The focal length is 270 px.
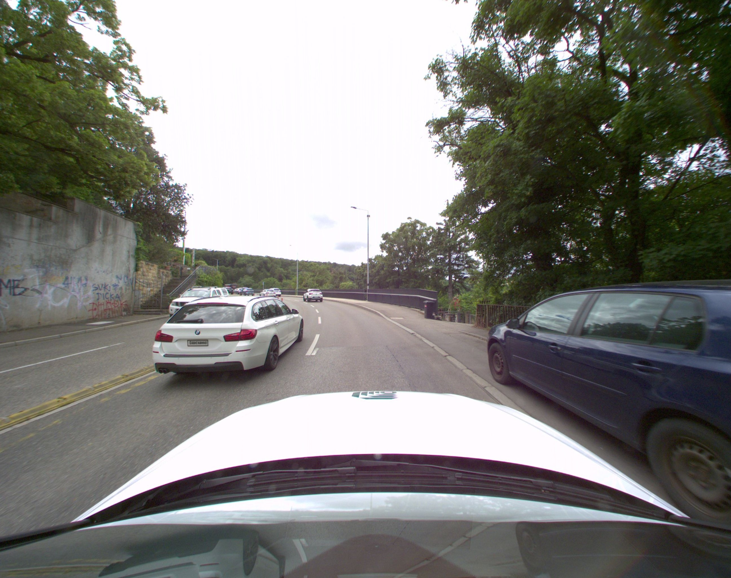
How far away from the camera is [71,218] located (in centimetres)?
1193

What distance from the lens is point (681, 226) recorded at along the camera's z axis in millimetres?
4129

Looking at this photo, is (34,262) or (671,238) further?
(34,262)

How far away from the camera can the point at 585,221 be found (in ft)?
19.9

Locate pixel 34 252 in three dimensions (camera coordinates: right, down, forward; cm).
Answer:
(-1287, -132, 1047)

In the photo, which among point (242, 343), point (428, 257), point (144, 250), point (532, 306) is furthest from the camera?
point (428, 257)

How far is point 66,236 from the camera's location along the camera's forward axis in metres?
11.7

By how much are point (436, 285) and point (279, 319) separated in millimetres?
25910

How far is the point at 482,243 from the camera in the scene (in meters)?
7.96

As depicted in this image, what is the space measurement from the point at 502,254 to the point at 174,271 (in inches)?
1057

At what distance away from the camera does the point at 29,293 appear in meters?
10.3

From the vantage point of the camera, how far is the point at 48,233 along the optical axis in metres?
11.0

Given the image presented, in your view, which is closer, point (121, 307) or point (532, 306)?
point (532, 306)

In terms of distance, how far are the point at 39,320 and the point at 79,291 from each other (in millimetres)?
1989

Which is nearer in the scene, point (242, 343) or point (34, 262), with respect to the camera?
point (242, 343)

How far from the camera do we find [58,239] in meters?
11.4

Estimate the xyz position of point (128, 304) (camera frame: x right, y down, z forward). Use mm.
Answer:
(-13474, 909, 15195)

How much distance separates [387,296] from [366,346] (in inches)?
666

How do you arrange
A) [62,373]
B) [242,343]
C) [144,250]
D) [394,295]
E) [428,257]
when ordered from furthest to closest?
[428,257], [394,295], [144,250], [62,373], [242,343]

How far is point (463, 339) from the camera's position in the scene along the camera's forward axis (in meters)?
7.80

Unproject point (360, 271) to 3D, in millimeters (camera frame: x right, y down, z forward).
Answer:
(-1333, -2120, 37364)

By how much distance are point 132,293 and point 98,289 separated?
2.09 meters

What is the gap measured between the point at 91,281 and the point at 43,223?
3.09m
